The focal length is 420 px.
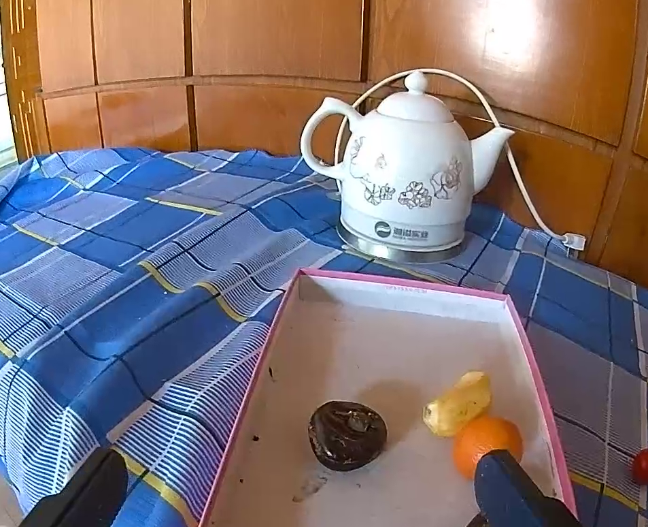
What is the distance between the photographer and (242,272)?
379mm

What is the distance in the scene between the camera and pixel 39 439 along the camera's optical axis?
0.215 m

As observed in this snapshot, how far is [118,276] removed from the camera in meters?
0.394

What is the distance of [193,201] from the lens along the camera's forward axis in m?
0.564

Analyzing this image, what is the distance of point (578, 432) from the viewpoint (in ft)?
0.788

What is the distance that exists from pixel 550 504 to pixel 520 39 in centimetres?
55.2

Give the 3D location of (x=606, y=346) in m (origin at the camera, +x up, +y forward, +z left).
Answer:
(-0.068, 0.332, -0.275)

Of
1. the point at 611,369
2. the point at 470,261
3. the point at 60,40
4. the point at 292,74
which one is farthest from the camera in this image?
the point at 60,40

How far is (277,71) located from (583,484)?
691mm

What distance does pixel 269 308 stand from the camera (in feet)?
1.101

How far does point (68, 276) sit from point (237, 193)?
275 millimetres

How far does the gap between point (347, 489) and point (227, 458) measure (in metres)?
0.068

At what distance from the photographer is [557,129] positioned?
1.560 feet

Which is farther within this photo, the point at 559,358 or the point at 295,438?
the point at 559,358

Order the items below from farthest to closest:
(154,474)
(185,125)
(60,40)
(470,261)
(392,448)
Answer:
(60,40)
(185,125)
(470,261)
(392,448)
(154,474)

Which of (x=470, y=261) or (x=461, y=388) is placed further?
(x=470, y=261)

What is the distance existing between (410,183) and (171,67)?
2.069 feet

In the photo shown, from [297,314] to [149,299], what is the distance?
5.37 inches

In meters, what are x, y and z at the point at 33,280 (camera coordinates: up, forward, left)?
(-0.008, 0.382, 0.319)

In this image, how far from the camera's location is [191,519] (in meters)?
0.174

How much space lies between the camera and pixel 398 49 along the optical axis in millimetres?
543

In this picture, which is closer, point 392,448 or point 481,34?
point 392,448

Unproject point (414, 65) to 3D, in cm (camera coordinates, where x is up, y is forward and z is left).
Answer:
(28.5, 54.0, -12.9)
